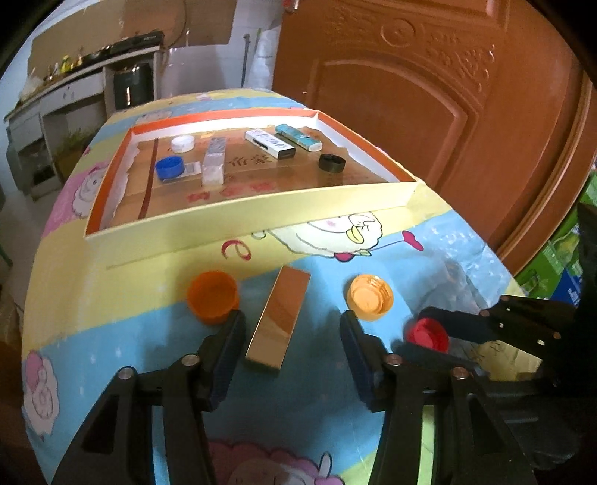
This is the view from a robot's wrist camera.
From this vantage point, how far off is the shallow box @ 239,224?
6.2 inches
Could you estimate how far the gold box @ 280,317 is from the camera?
4.5 inches
What's the distance between the cloth @ 123,299 and the orange cap @ 212,296?
2.5 inches
